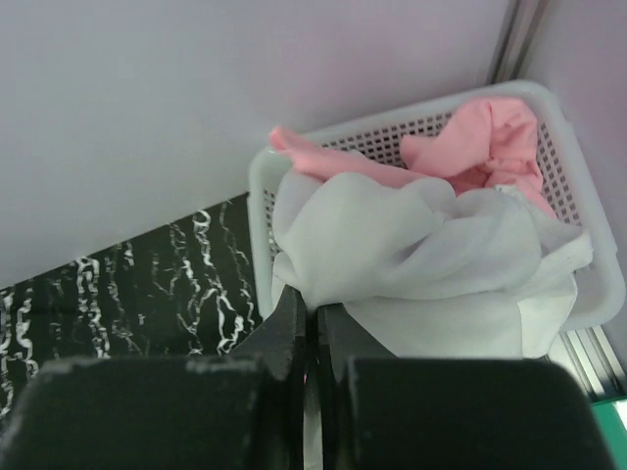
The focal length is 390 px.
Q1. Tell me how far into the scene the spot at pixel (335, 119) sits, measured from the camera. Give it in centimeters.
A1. 46.7 cm

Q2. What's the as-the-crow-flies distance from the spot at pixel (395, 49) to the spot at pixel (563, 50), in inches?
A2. 6.1 in

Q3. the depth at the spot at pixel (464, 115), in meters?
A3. 0.412 m

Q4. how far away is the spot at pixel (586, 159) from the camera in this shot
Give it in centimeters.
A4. 38.2 cm

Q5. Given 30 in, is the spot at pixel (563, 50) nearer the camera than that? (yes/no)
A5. yes

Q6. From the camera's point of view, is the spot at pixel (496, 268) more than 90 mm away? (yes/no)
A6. yes

